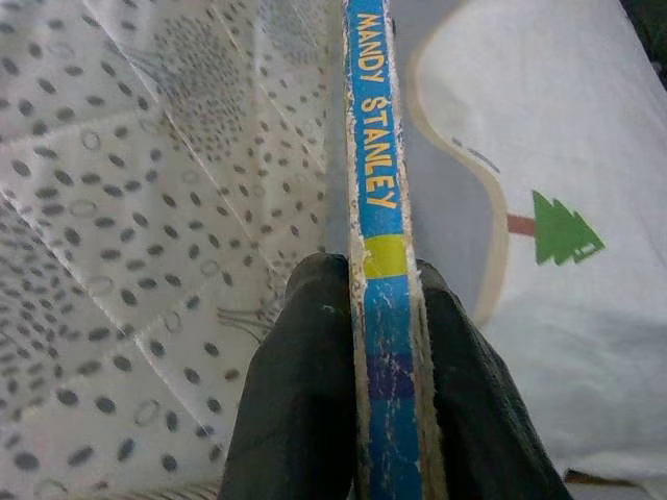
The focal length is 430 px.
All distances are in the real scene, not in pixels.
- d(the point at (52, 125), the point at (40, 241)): 6.0 centimeters
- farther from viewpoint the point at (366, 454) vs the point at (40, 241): the point at (40, 241)
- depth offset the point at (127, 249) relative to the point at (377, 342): 14.2 centimeters
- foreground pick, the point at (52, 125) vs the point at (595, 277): the point at (52, 125)
